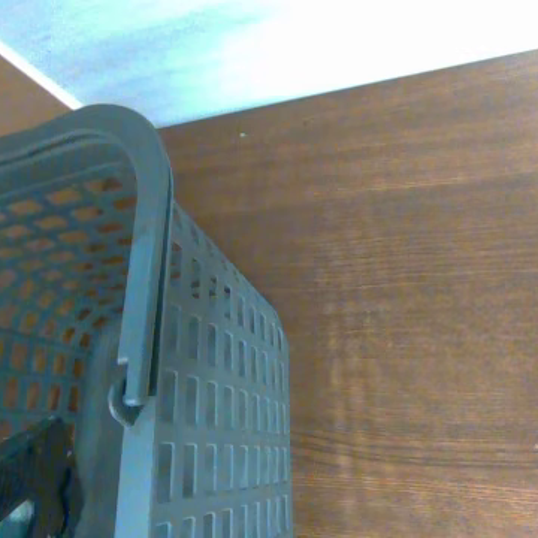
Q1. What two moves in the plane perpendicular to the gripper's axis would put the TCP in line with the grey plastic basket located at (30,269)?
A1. left: 26.3 cm; down: 12.2 cm

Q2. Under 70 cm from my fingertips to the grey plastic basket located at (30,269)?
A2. yes

